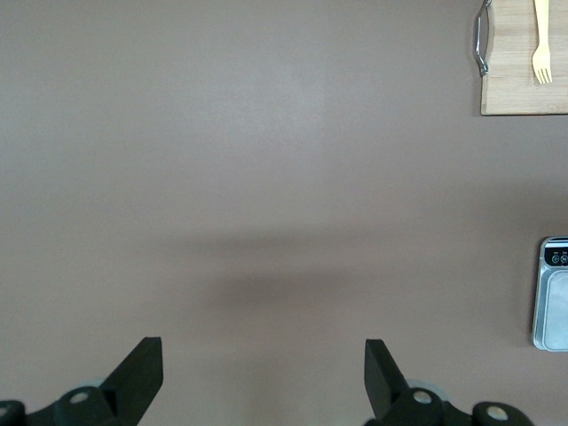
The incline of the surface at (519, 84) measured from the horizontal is 1°.
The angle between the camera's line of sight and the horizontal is 81°.
